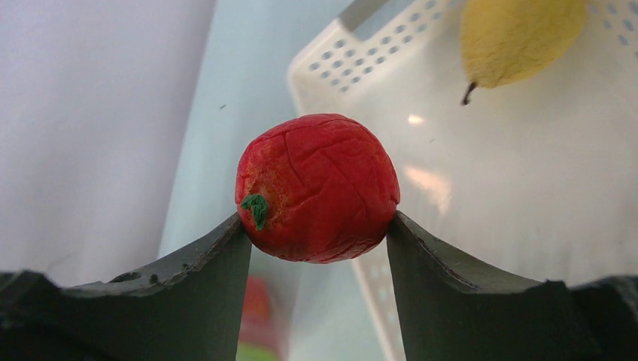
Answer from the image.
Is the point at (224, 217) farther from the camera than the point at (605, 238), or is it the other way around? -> point at (224, 217)
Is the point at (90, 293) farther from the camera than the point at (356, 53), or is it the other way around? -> point at (356, 53)
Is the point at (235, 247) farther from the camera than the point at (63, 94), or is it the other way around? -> point at (63, 94)
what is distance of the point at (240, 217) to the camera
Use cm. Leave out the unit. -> 12.7
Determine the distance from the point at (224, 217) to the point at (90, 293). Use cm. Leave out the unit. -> 40.2
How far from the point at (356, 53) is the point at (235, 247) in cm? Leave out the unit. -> 22.6
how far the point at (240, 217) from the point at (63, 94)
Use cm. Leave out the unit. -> 47.0
